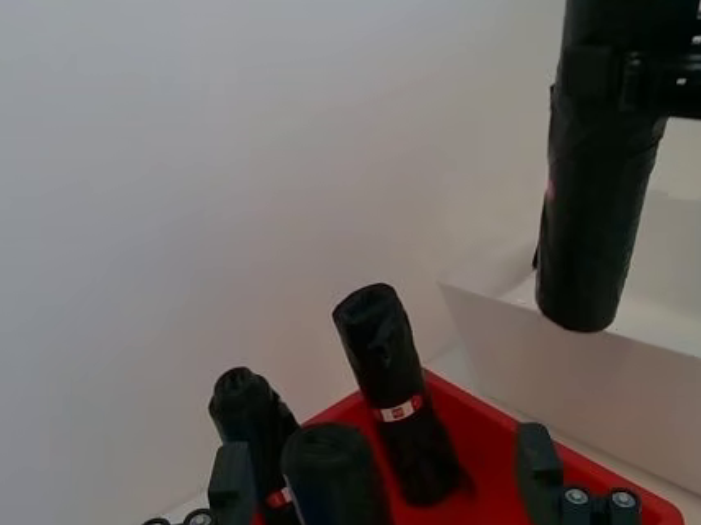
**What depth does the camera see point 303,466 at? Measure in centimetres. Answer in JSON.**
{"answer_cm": 27.8}

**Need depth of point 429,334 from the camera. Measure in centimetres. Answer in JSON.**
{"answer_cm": 63.7}

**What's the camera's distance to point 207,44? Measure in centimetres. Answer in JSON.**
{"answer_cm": 48.2}

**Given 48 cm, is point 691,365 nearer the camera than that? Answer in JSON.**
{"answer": true}

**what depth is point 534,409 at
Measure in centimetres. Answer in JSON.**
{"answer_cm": 50.3}

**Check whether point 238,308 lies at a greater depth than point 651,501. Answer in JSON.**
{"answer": true}

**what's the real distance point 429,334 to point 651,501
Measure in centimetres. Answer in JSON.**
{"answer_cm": 32.5}

